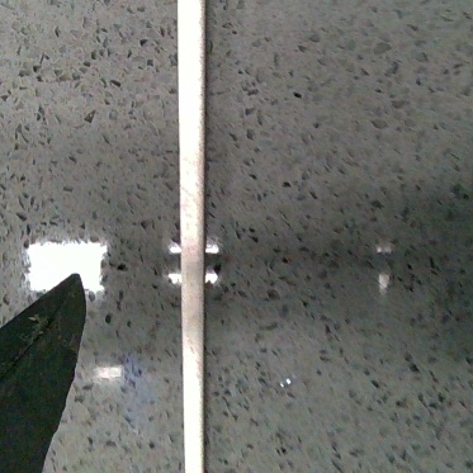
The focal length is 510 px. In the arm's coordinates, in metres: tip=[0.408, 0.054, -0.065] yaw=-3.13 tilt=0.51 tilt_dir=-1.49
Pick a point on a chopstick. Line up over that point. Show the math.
Chopstick: pixel (190, 118)
Going straight down, the gripper lands at: (276, 256)
Error right in the image ≈ -0.023 m
Error up in the image ≈ 0.036 m
Image right, in the arm's axes = (cos(yaw), sin(yaw)) = (cos(-3.13), sin(-3.13)) = (-1.000, -0.012)
Image up, in the arm's axes = (-sin(yaw), cos(yaw)) = (0.012, -1.000)
Move = error right × image right + error up × image up = -0.023 × (-1.000, -0.012) + 0.036 × (0.012, -1.000) = (0.023, -0.036) m
Target = tip + move = (0.408, 0.054) + (0.023, -0.036) = (0.431, 0.018) m
Length of the move = √(0.023² + (-0.036)²) = 0.043 m
Lined up to begin with (within 0.02 m)? 0.043 ≥ 0.02, so no
